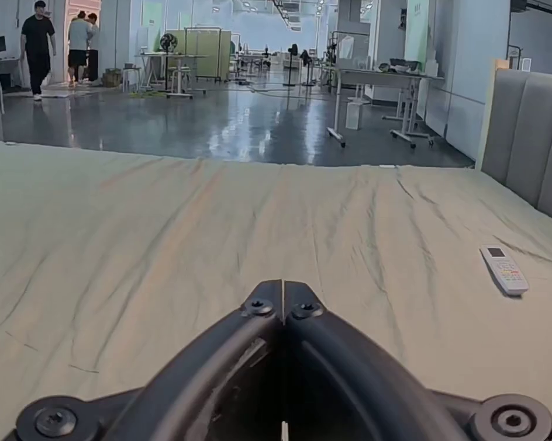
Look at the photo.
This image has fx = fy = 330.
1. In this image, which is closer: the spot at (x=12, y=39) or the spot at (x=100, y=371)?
spot at (x=100, y=371)
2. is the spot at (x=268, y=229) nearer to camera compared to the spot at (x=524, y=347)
No
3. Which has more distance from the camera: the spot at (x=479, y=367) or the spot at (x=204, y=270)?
spot at (x=204, y=270)
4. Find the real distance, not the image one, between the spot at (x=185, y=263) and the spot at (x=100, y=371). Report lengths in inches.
9.2
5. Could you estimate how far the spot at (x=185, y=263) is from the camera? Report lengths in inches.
20.8
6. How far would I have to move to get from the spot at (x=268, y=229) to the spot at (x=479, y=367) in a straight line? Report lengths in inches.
17.1
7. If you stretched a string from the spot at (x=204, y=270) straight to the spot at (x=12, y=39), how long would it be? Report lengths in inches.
310.6
